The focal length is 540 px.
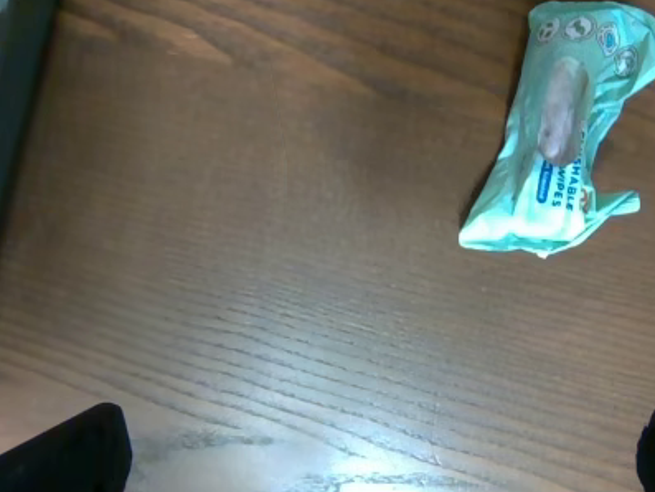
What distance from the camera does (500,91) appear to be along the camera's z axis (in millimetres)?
259

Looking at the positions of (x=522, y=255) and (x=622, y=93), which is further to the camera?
(x=522, y=255)

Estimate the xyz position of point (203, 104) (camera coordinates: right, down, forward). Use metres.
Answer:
(-0.061, -0.071, 0.276)

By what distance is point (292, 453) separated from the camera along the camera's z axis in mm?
278

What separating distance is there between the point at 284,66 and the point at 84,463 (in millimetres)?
220

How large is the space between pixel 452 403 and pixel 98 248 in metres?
0.20

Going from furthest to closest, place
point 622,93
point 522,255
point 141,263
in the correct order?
point 141,263
point 522,255
point 622,93

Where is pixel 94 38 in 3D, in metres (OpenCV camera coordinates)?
(-0.116, -0.104, 0.280)

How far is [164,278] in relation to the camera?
0.28 meters

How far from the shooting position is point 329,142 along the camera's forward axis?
26.9 centimetres

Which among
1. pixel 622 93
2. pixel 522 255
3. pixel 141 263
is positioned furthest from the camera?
pixel 141 263

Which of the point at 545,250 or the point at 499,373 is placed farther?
the point at 499,373

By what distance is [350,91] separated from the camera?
26.7 cm

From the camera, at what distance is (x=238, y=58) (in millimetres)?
273

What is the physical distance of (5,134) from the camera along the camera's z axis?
0.27 meters

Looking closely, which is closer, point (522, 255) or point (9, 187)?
point (522, 255)

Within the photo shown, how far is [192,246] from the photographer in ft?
0.92

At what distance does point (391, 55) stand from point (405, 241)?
0.09 m

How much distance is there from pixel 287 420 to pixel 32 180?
17.9 cm

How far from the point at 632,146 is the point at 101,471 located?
0.863ft

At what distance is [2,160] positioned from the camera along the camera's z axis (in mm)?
268

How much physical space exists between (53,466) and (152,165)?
216 millimetres

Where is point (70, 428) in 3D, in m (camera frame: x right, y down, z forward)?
(-0.040, 0.028, 0.087)
